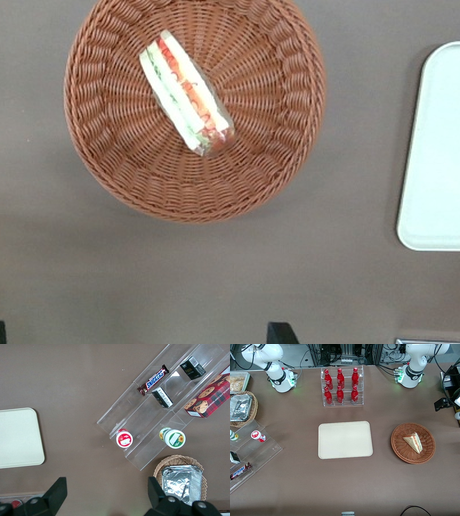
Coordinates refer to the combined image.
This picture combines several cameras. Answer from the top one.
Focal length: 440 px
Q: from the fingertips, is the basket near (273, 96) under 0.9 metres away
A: Yes
